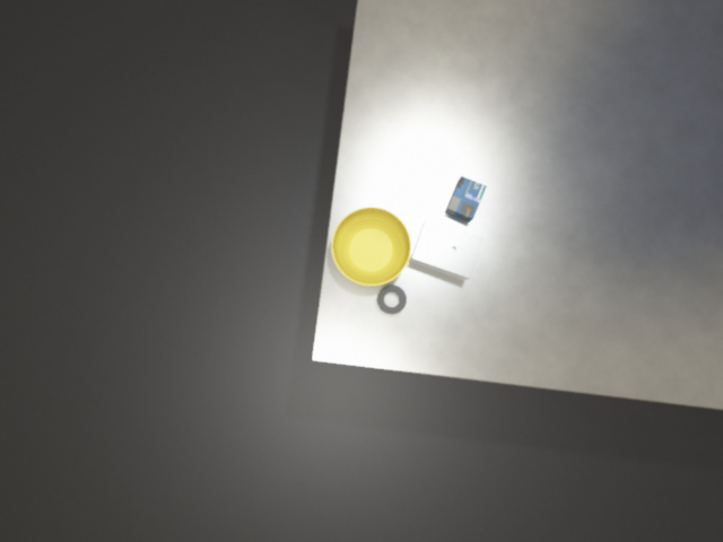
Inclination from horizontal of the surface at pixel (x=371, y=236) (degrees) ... 0
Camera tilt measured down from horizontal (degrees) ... 84
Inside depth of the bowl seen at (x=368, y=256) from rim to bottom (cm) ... 5.8
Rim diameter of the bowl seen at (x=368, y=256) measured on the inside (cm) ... 15.5
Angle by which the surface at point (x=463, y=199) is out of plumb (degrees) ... 90
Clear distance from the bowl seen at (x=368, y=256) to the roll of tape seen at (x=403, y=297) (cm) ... 1.3
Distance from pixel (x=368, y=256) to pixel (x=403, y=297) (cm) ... 11.5
